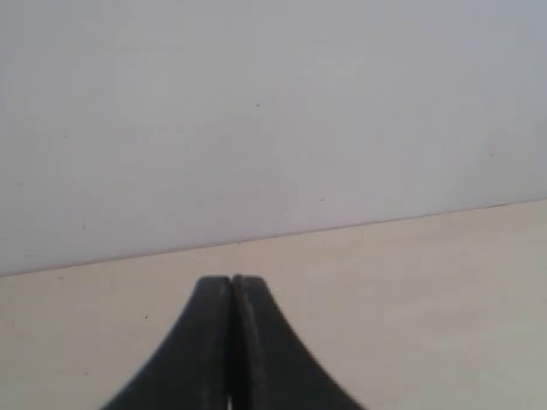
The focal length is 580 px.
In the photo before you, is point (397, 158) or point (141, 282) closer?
point (141, 282)

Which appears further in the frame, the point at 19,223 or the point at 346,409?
the point at 19,223

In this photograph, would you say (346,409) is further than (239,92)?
No

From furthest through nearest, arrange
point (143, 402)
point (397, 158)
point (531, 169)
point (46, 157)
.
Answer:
point (531, 169), point (397, 158), point (46, 157), point (143, 402)

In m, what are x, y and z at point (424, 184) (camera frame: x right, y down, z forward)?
(0.172, -0.024, 0.681)

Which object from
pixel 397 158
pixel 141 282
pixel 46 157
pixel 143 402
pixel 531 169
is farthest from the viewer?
pixel 531 169

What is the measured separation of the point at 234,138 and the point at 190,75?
0.09 m

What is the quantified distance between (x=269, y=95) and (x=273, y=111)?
0.02m

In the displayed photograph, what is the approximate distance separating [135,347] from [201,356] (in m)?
0.44

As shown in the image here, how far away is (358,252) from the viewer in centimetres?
65.1

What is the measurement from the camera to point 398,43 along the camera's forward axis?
1.779 feet

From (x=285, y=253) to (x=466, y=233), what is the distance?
226mm

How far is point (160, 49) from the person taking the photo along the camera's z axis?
1.501 ft

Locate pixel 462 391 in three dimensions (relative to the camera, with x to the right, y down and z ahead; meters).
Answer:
(0.159, 0.157, 0.523)

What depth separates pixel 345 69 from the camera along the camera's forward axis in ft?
1.77

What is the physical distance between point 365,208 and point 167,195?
237 millimetres

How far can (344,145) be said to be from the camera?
601mm

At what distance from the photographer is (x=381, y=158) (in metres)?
0.63

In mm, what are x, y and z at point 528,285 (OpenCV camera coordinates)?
(268, 83, 649)

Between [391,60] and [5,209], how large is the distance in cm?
37.8

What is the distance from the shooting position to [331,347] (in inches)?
21.13

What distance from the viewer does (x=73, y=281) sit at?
1.813ft

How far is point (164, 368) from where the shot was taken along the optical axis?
0.08 m
